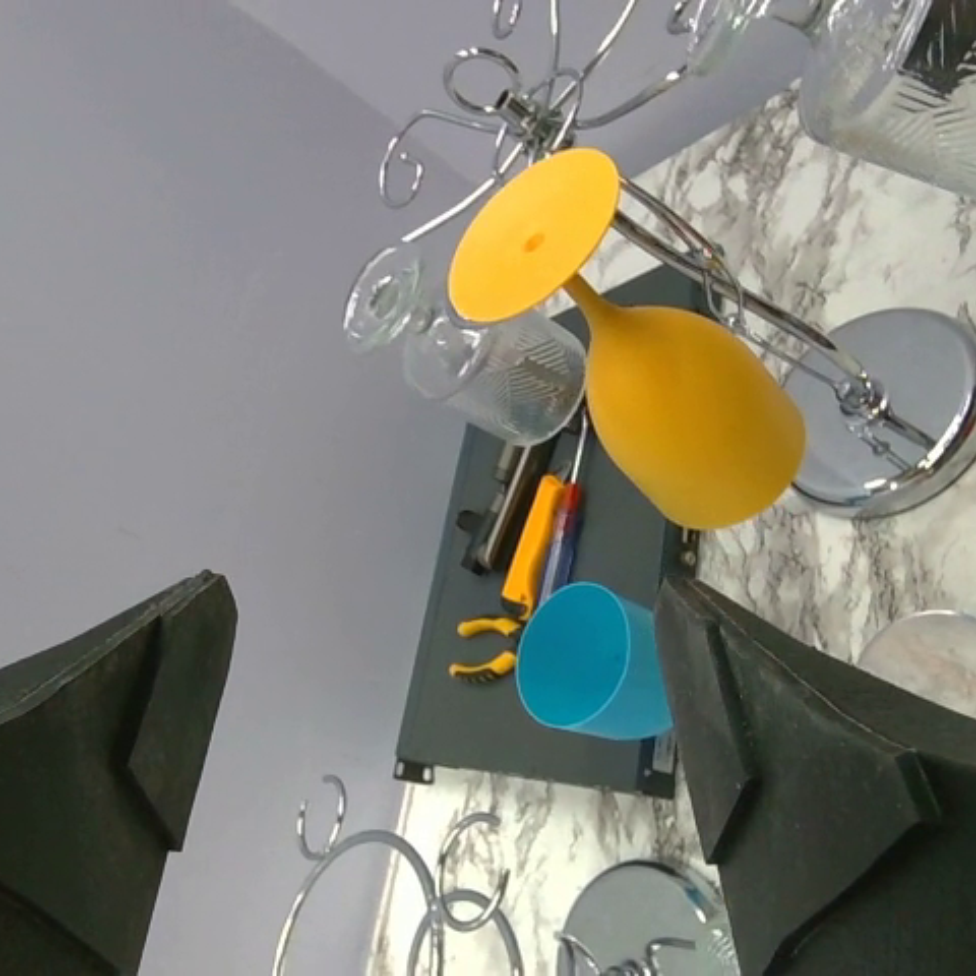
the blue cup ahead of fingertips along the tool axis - 16.2 centimetres
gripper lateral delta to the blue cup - 7.4 centimetres right
